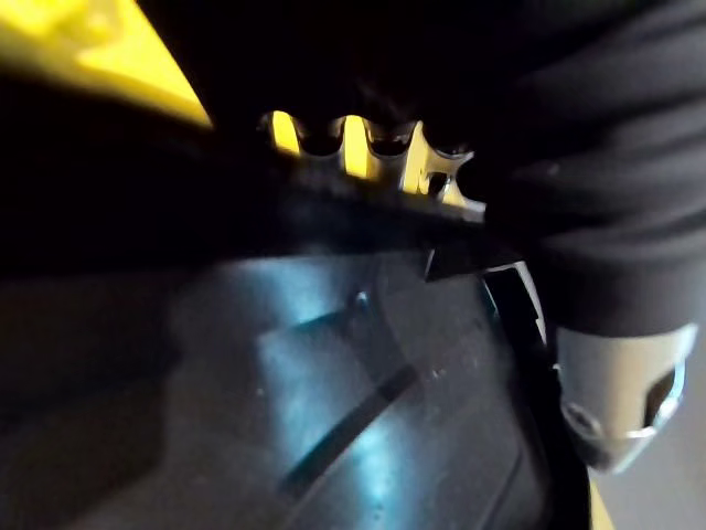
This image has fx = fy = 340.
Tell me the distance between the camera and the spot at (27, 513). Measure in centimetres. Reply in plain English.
The spot at (27, 513) has a depth from the camera of 6.5 centimeters.
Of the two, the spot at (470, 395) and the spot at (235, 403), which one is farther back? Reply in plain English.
From the camera's viewpoint, the farther of the spot at (470, 395) and the spot at (235, 403) is the spot at (470, 395).
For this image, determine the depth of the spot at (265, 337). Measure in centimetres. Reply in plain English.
From where the picture was taken, the spot at (265, 337) is about 10.8 centimeters away.
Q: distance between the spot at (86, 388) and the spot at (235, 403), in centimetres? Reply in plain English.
distance from the spot at (86, 388) to the spot at (235, 403) is roughly 3.3 centimeters
